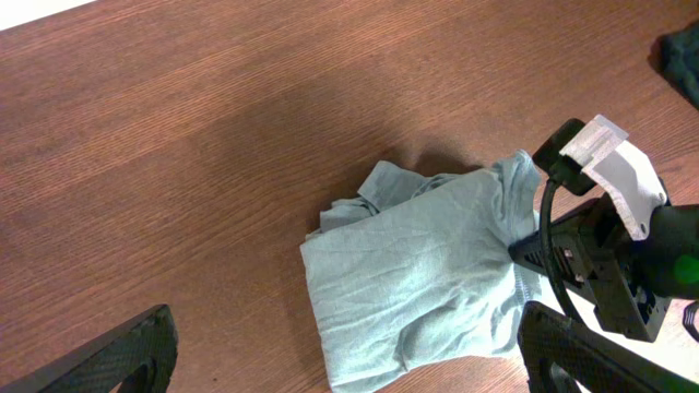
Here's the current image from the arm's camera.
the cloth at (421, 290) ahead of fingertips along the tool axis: 0.157 metres
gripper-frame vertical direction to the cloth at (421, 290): down
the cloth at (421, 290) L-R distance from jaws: 0.058 metres to the right
